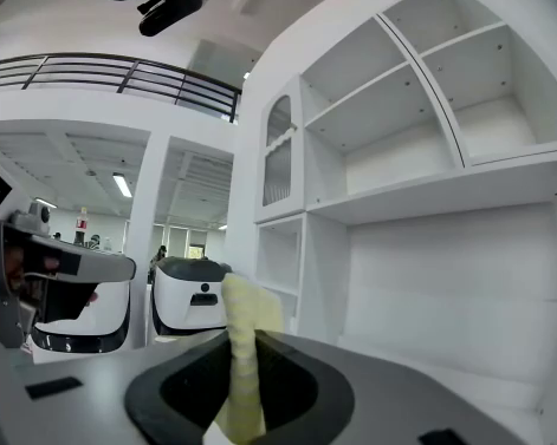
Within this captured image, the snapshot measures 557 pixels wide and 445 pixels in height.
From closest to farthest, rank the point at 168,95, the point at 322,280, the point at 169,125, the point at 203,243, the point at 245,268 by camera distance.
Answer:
the point at 322,280
the point at 245,268
the point at 169,125
the point at 168,95
the point at 203,243

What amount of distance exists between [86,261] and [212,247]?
5.184m

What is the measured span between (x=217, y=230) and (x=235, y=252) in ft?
12.512

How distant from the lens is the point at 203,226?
191.96 inches

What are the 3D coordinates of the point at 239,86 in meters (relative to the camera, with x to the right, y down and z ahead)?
(-0.570, -2.338, 2.665)

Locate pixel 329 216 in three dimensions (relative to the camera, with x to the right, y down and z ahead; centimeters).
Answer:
(16.8, -2.1, 59.4)

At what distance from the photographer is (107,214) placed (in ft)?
12.442

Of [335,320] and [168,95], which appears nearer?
[335,320]

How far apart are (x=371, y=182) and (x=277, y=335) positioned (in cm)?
69.7

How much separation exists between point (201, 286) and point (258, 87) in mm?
2182

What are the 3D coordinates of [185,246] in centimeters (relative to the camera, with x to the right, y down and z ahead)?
(-264.3, 63.4, 457.5)

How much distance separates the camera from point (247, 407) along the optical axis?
75 millimetres

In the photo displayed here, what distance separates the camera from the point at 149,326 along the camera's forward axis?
0.807 meters

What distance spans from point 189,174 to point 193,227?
2.272 meters

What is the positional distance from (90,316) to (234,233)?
1320 mm

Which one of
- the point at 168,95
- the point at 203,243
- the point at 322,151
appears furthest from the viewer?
the point at 203,243

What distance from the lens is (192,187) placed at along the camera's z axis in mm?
3430

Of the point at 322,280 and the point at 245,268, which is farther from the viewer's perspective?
the point at 245,268

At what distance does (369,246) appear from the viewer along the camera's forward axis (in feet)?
2.063

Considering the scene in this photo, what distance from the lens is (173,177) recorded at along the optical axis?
8.892 feet

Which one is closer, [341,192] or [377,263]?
[377,263]

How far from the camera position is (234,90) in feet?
8.123

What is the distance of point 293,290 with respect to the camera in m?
0.530
